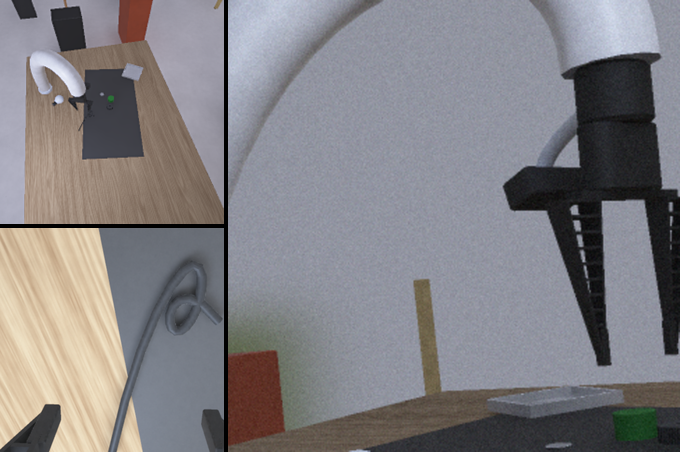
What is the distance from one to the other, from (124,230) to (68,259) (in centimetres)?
4.0

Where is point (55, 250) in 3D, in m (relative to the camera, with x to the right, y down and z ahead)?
(-0.036, -0.057, 0.210)

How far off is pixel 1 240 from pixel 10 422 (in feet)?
0.44

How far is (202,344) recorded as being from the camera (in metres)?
0.22

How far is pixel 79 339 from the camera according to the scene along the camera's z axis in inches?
9.01

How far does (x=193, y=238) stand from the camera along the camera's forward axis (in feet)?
0.65

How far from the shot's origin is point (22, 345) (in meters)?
0.23

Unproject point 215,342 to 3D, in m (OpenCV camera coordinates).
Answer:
(0.071, 0.002, 0.220)

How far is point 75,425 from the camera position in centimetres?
25.2

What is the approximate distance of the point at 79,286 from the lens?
0.711 feet

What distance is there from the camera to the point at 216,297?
8.25 inches

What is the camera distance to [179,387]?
23.3cm

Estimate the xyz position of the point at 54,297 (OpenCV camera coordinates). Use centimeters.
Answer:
(-3.8, -2.9, 22.0)

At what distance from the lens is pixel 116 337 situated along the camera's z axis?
22.6 centimetres

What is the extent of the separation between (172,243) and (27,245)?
9.2 cm
